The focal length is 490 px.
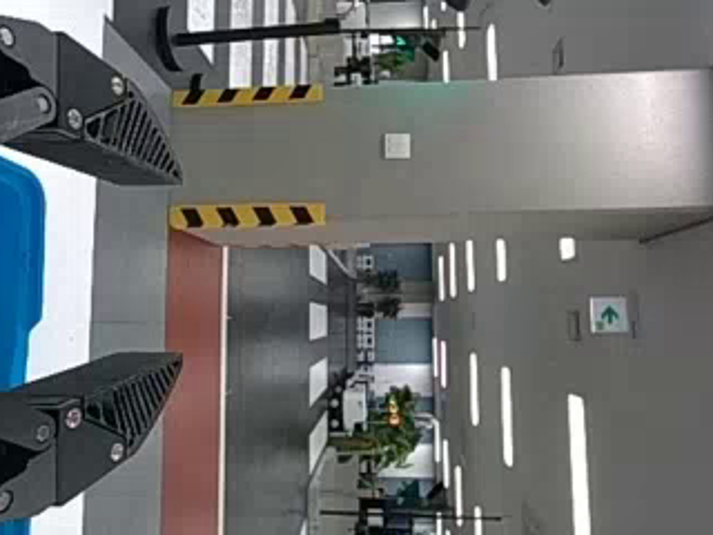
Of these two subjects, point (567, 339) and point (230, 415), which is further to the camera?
point (567, 339)

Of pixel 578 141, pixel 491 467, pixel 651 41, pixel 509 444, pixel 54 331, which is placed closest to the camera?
pixel 54 331

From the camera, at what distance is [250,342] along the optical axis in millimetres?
4048

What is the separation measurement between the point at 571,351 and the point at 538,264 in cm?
117.8

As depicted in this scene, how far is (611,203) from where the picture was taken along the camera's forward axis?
2.283 metres

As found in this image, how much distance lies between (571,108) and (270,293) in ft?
10.508

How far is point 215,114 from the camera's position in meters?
2.475

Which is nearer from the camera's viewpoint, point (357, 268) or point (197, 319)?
point (197, 319)

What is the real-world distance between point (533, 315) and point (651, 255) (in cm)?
247.8

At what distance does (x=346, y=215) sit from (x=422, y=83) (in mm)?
774

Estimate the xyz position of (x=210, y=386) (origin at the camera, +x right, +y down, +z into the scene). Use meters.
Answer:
(-0.949, 0.774, 3.112)

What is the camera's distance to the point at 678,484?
2.726 metres

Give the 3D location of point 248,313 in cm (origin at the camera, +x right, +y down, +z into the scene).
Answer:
(-89.4, 37.7, 397.4)

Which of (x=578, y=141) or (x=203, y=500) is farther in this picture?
(x=203, y=500)

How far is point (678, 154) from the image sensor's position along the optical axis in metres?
2.288

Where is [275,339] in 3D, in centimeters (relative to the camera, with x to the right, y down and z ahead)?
(-82.8, 73.4, 489.1)

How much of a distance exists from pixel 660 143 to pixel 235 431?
3.212 m

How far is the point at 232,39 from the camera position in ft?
8.155

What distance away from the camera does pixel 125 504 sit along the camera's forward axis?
2.043 metres

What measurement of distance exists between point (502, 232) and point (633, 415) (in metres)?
1.552

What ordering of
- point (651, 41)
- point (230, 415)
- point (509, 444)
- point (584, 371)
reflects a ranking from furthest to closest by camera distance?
point (509, 444) > point (584, 371) > point (230, 415) > point (651, 41)

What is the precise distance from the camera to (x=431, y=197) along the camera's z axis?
7.699 ft

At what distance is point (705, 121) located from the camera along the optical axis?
2.299m
